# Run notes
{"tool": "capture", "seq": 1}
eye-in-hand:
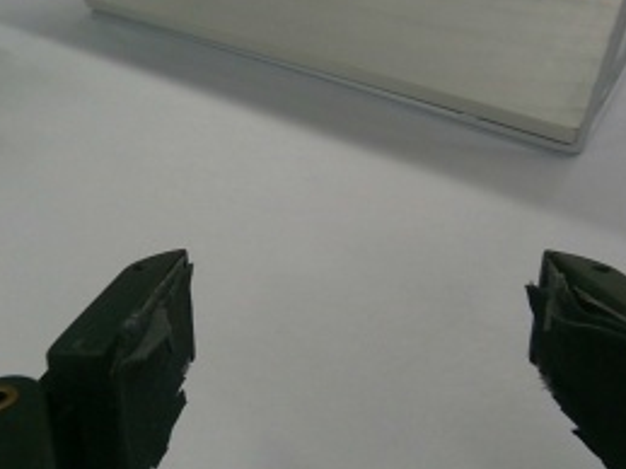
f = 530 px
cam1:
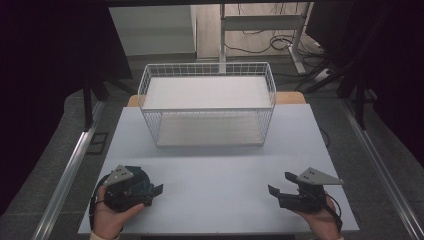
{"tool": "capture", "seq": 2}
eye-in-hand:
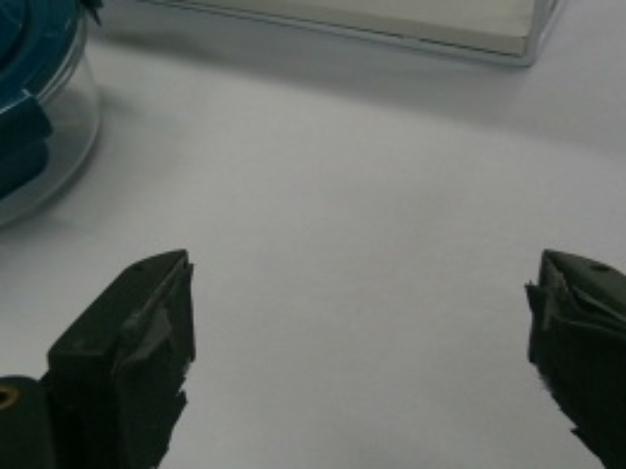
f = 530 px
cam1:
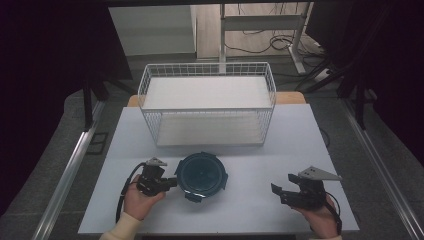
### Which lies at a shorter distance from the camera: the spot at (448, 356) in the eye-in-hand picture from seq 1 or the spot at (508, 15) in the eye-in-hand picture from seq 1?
spot at (448, 356) in the eye-in-hand picture from seq 1

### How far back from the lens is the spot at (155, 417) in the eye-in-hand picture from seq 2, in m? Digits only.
0.078

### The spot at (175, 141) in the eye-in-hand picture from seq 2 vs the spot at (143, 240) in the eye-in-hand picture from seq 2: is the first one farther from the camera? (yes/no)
yes

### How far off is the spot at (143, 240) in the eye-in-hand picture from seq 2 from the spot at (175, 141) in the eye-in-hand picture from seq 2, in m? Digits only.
0.060

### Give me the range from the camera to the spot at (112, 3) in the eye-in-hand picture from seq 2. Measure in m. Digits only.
0.355

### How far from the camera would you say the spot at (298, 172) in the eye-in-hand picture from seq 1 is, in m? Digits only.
0.282

